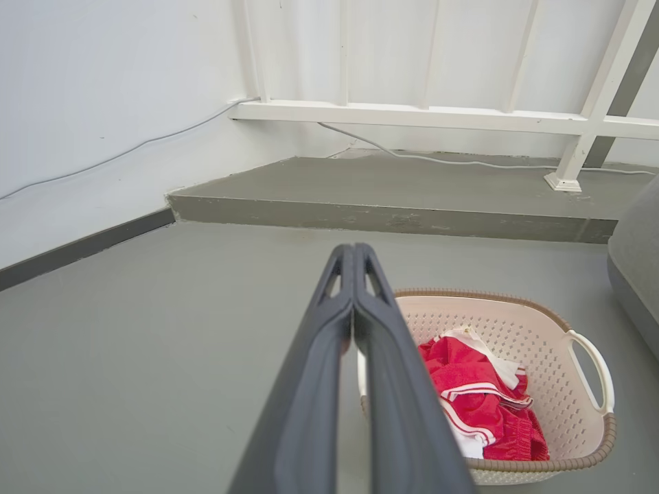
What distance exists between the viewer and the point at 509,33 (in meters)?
0.830

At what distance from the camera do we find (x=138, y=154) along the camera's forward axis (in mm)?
724

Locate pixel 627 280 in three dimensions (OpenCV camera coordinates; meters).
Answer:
(0.512, 0.058, 0.543)

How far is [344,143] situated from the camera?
1014mm

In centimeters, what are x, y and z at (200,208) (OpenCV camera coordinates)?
(-32.0, -9.6, 83.5)

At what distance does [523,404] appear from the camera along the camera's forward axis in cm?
46.5

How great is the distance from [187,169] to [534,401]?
2.755ft

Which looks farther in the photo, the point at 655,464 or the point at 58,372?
the point at 58,372

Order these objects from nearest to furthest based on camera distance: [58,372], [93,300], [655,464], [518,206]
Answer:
[655,464] < [58,372] < [93,300] < [518,206]

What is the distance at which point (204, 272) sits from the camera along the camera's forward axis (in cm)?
72.5

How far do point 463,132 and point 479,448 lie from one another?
0.876 metres

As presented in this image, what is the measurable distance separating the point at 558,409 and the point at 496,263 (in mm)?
354

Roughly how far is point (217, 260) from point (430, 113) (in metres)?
0.584

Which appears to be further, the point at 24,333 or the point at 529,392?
the point at 24,333

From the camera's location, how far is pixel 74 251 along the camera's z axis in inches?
29.39

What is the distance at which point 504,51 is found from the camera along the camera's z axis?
85.6 cm

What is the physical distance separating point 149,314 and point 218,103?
0.485 metres

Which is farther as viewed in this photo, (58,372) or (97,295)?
(97,295)

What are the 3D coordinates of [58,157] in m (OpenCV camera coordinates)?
(-0.526, -0.174, 0.638)

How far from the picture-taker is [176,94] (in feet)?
2.301

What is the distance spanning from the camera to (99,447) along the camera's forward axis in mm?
467

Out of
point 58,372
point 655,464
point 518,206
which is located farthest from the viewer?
point 518,206

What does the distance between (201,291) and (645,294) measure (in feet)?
2.565
